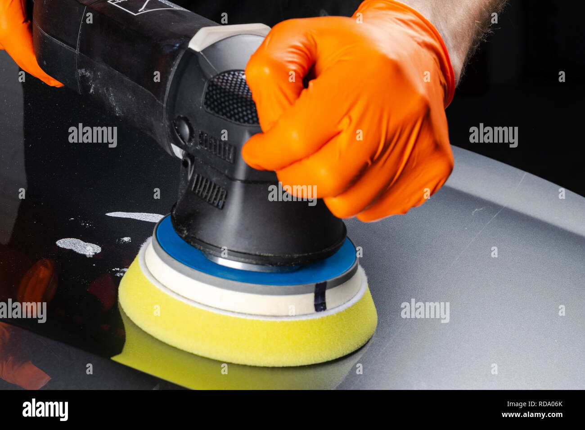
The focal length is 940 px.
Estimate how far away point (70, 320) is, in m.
0.584
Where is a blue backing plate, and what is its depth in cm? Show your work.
Pixel: (254, 276)
Edges: (161, 247), (347, 270)
Size in pixels = √((347 - 161)² + (270 - 247)²) = 187 px
True size ≈ 12.0 cm
Distance = focal length × true size / size in pixels = 940 × 12.0 / 187 = 60.3 cm
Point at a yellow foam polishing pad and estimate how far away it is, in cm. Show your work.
Pixel: (245, 328)
Edges: (124, 311), (366, 340)
Size in pixels = √((366 - 124)² + (340 - 311)²) = 244 px
True size ≈ 15.2 cm
Distance = focal length × true size / size in pixels = 940 × 15.2 / 244 = 58.6 cm
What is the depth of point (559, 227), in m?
0.787
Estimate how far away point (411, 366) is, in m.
0.586
